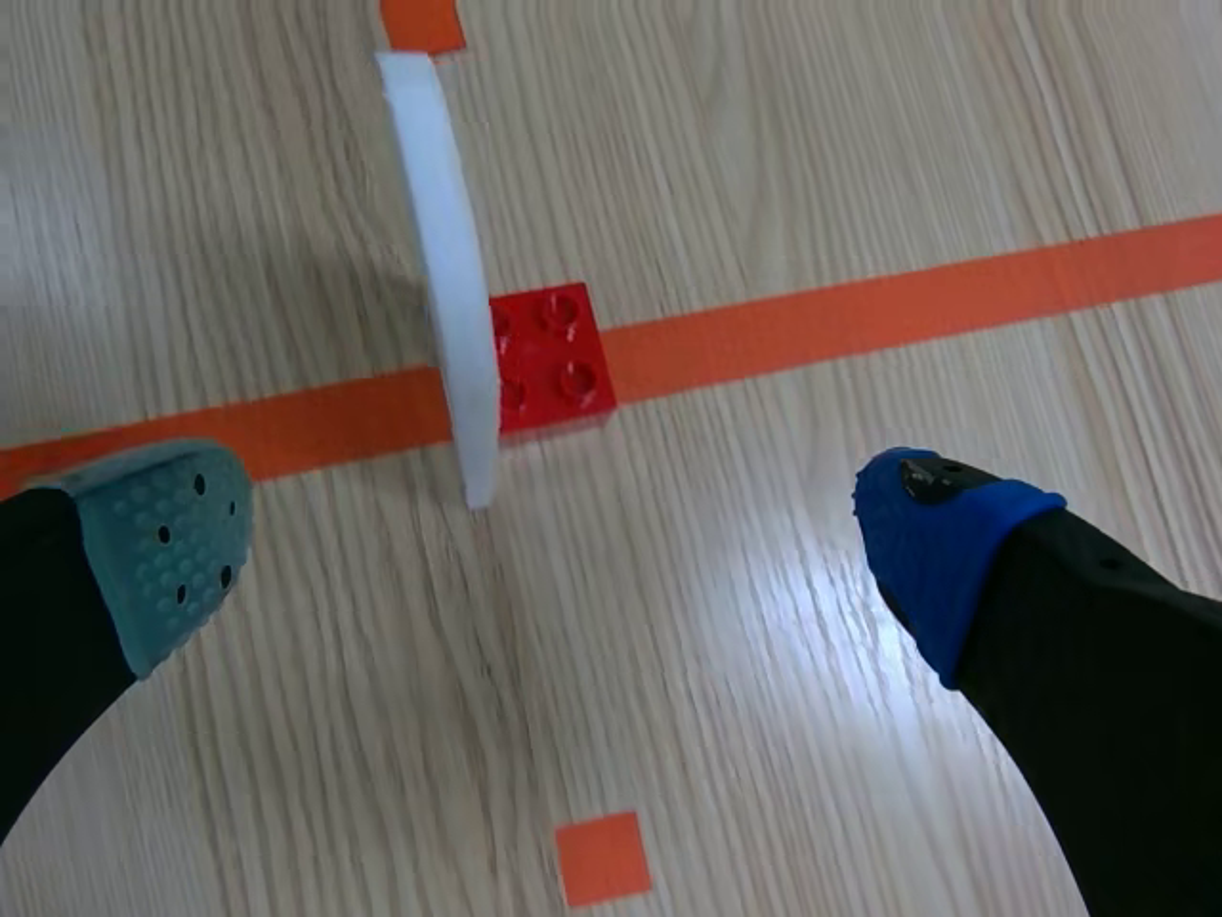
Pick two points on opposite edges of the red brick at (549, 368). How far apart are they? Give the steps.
Physical size ≈ 3.1 cm
Endpoints: (536, 291), (559, 422)
Size in the image = √((559 - 536)² + (422 - 291)²) = 133 px
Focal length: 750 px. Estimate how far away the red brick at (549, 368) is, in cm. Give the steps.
Distance = focal length · physical size / size in the image = 750 · 3.1 / 133 = 17.5 cm
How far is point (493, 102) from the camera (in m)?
0.197
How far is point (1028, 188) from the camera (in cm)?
21.4
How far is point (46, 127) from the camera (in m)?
0.182
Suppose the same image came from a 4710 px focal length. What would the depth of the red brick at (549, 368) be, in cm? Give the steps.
Distance = focal length · physical size / size in the image = 4710 · 3.1 / 133 = 109.8 cm
